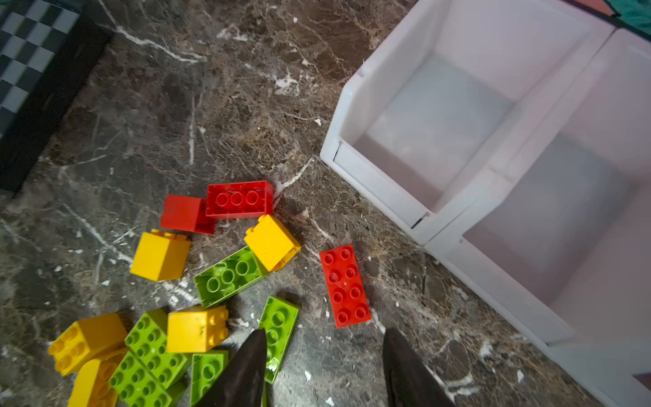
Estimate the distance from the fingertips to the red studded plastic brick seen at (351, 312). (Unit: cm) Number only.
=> 11.5
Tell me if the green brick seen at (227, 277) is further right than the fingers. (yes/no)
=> No.
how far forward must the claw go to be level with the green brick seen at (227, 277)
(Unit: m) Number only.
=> 0.109
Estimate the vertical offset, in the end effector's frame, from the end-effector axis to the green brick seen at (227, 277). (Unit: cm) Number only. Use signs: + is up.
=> -6.8
